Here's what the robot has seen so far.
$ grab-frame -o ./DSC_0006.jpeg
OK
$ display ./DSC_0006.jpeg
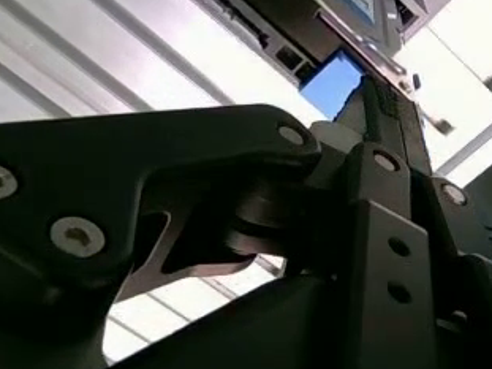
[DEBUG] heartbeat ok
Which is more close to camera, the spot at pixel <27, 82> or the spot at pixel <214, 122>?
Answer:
spot at pixel <214, 122>
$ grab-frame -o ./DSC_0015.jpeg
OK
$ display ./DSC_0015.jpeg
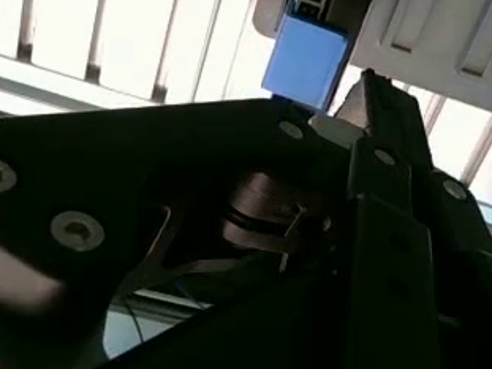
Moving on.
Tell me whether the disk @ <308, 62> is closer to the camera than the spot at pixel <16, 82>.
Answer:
yep
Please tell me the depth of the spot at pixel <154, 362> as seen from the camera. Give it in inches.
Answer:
2.8
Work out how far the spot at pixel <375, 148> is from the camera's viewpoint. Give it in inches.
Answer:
4.7
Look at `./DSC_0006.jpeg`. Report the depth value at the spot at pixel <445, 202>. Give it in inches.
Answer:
4.6
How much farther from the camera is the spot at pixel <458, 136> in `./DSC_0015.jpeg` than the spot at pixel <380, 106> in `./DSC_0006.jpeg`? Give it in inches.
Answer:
8.9
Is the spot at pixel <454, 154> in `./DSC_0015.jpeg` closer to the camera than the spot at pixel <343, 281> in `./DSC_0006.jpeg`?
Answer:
nope
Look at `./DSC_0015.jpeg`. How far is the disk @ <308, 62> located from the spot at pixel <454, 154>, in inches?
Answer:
8.5
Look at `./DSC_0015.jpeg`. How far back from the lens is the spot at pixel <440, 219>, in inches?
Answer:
4.3
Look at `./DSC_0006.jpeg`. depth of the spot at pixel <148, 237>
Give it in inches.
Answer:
3.9
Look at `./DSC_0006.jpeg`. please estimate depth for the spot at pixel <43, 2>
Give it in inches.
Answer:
14.6
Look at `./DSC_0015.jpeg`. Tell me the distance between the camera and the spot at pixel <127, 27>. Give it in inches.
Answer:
14.4
